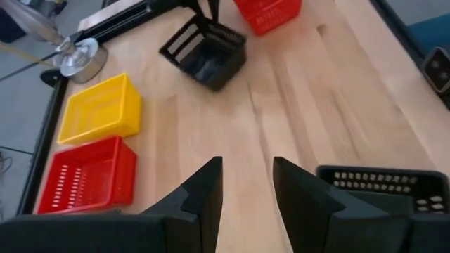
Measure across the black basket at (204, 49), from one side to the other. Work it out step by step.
Real size ≈ 11.1 cm
Edge pixels: (189, 75), (223, 25)
Size in pixels = √((223 − 189)² + (75 − 25)²) = 60 px
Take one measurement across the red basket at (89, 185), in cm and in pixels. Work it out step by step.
Real size ≈ 15.3 cm
Edge pixels: (48, 179), (135, 170)
Size in pixels = √((135 − 48)² + (179 − 170)²) = 87 px
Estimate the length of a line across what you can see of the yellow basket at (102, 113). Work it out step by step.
Real size ≈ 15.4 cm
Edge pixels: (64, 114), (140, 102)
Size in pixels = √((140 − 64)² + (114 − 102)²) = 77 px
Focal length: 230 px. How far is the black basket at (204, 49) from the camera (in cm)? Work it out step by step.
Depth = focal length × real size / size in pixels = 230 × 11.1 / 60 = 42.5 cm
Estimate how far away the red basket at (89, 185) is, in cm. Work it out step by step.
Depth = focal length × real size / size in pixels = 230 × 15.3 / 87 = 40.4 cm
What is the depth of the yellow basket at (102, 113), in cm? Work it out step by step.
Depth = focal length × real size / size in pixels = 230 × 15.4 / 77 = 46.0 cm
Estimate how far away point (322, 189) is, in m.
0.07
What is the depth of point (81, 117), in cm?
47.2
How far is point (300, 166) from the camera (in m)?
0.30
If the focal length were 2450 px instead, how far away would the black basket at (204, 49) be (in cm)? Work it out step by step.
Depth = focal length × real size / size in pixels = 2450 × 11.1 / 60 = 453.2 cm
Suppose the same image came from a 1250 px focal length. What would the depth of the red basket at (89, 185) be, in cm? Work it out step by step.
Depth = focal length × real size / size in pixels = 1250 × 15.3 / 87 = 219.8 cm
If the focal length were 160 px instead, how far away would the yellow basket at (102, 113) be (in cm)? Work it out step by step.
Depth = focal length × real size / size in pixels = 160 × 15.4 / 77 = 32.0 cm
